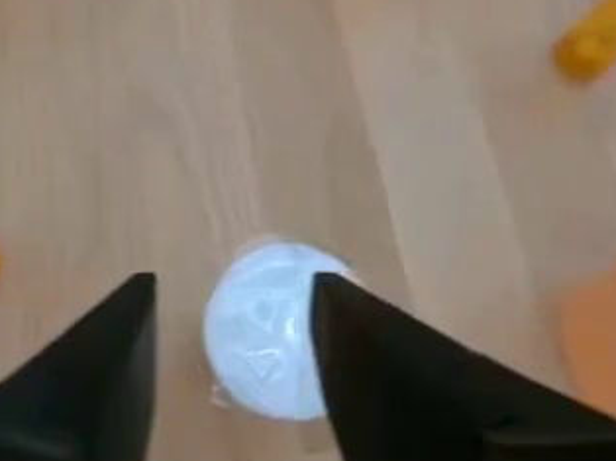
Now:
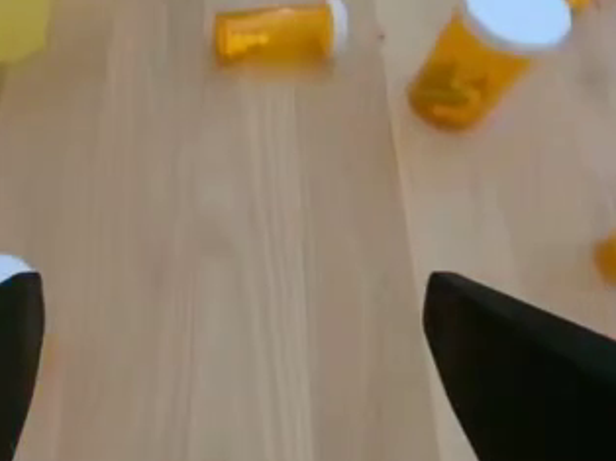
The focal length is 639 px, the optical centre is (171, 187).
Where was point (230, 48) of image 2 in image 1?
out of view
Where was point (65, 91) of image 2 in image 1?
out of view
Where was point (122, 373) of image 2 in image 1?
[77, 270]
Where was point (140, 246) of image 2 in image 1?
[73, 137]
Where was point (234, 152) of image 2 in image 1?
[157, 18]
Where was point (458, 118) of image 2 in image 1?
out of view
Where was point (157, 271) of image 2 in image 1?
[96, 160]
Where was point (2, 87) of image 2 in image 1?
out of view
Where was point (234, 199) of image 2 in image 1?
[165, 68]
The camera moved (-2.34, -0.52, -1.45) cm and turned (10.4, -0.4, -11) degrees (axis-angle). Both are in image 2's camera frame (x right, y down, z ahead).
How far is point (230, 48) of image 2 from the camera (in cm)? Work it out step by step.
Same point in image 1: out of view, so can't triangulate
Estimated depth: about 30.9 cm
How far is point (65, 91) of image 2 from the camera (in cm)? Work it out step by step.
Same point in image 1: out of view, so can't triangulate
Estimated depth: about 30.1 cm
